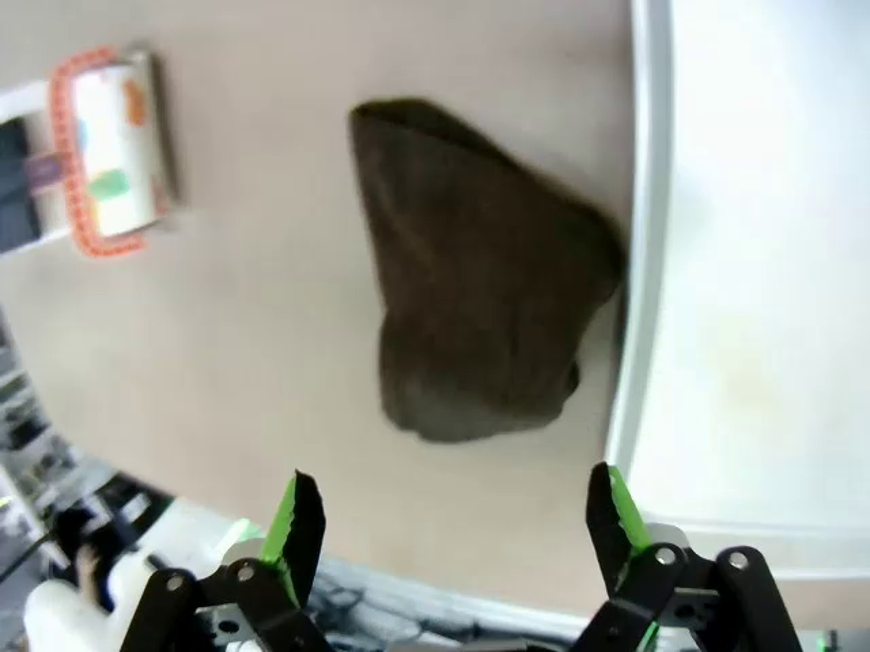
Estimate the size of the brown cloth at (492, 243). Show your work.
Actual size: about 13.9 cm
Edge pixels: (480, 136), (514, 430)
Size in the image = sqrt((514 - 480)^2 + (430 - 136)^2) = 296 px
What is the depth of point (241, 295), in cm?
31.1
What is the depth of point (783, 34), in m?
0.142
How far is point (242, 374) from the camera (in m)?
0.348
